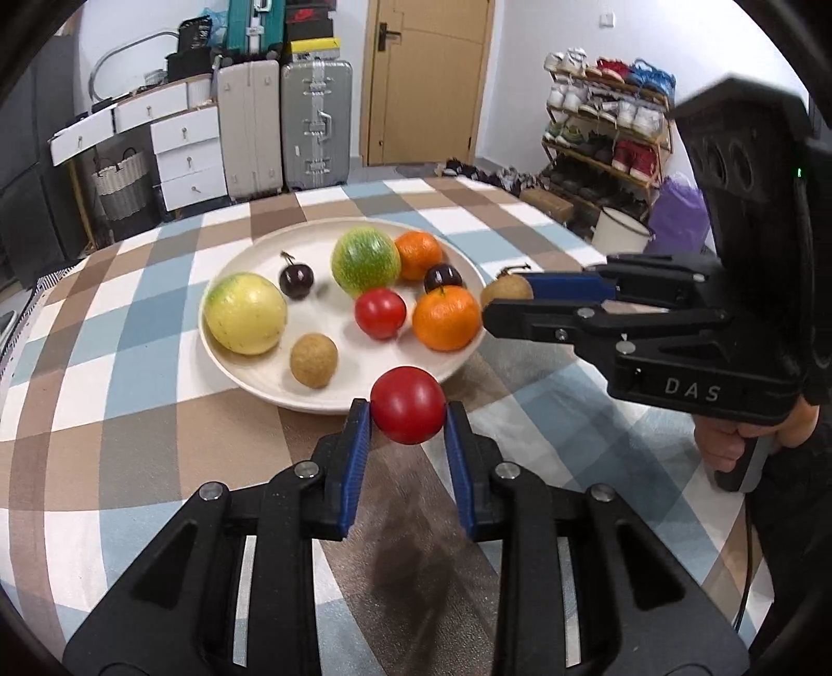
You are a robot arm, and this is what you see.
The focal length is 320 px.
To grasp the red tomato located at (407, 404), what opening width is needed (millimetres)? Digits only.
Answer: 28
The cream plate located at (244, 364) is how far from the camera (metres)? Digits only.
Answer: 0.172
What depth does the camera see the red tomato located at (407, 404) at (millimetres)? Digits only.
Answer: 109
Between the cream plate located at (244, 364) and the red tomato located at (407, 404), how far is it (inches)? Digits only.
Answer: 4.6
